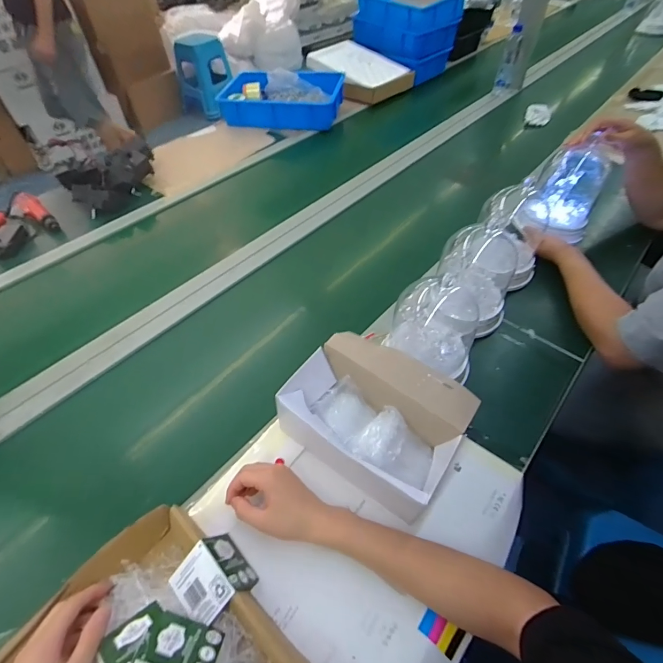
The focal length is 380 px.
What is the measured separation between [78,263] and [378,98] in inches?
47.75

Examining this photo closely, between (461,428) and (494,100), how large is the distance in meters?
1.452

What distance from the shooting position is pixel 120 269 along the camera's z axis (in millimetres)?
1074

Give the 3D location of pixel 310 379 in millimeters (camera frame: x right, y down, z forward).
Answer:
(-31, 73, 564)

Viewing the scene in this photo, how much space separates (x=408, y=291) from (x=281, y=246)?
0.412 metres

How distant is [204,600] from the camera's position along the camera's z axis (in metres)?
0.415

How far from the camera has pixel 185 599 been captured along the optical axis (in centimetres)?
42.5

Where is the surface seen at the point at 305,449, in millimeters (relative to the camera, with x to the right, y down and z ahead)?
(-40, 180, 572)

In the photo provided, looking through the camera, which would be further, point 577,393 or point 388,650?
point 577,393

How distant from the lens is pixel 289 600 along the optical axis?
0.452 meters

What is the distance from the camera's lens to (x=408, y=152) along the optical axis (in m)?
1.186

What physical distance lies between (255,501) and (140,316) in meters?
0.450

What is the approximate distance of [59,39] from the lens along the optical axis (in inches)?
78.48

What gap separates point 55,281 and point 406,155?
1.055m

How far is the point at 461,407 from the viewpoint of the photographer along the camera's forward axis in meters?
0.516

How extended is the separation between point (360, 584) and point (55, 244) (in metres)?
1.053

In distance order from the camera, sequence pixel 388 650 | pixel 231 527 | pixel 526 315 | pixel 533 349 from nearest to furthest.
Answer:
pixel 388 650
pixel 231 527
pixel 533 349
pixel 526 315

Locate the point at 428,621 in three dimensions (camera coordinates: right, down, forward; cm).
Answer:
(11.1, 33.3, 43.2)

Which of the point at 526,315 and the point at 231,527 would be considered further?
the point at 526,315

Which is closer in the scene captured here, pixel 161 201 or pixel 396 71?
pixel 161 201

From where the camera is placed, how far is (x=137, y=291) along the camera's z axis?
113.4cm

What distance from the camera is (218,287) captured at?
81.3cm

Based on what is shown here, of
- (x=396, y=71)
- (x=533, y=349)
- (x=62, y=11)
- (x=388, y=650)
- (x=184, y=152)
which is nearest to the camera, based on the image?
(x=388, y=650)
